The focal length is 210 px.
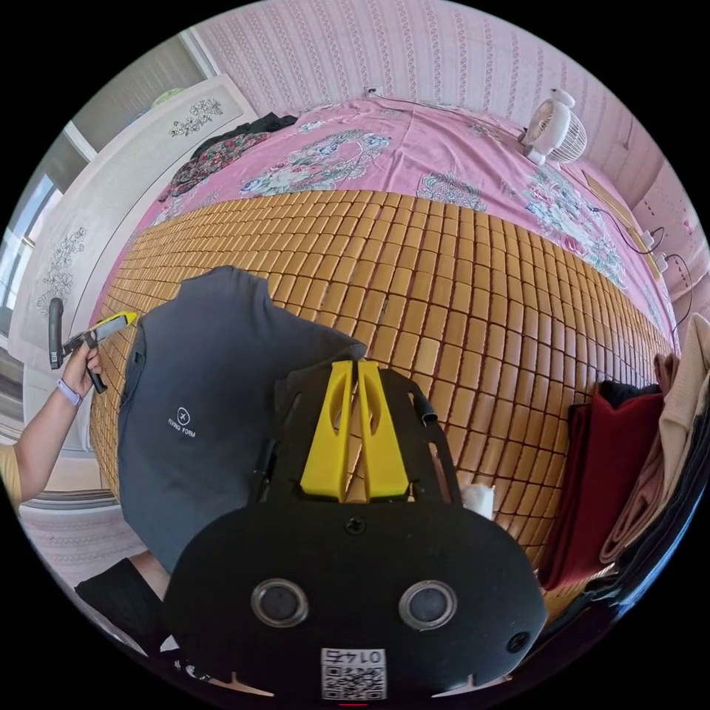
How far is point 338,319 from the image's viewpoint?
259 mm

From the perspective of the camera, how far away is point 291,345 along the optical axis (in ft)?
0.83

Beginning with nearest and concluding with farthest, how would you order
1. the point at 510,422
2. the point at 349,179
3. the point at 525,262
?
the point at 510,422 < the point at 525,262 < the point at 349,179

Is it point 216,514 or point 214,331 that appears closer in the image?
point 216,514

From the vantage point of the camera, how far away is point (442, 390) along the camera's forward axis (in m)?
0.22

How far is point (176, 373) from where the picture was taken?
0.28 metres

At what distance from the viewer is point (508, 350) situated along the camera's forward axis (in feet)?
0.70

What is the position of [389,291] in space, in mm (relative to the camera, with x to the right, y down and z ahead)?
(42, -90, 254)

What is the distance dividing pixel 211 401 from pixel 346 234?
324mm

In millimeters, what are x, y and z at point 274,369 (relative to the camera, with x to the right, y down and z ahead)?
(-105, 10, 253)

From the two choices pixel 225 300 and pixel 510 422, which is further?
pixel 225 300

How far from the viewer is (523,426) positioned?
0.19 metres

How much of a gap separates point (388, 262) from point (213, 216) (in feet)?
1.66

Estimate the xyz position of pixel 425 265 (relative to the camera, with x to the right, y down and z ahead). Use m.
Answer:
(0.093, -0.130, 0.256)

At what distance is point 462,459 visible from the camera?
196 millimetres

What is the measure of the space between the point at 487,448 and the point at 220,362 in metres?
0.37

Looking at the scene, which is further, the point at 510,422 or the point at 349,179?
the point at 349,179

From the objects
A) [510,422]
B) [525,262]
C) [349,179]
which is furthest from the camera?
[349,179]

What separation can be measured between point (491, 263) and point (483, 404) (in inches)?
7.87

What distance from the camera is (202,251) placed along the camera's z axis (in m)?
0.36

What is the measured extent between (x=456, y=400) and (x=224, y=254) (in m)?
0.47

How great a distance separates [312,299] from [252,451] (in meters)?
0.22

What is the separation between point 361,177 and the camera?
0.33m
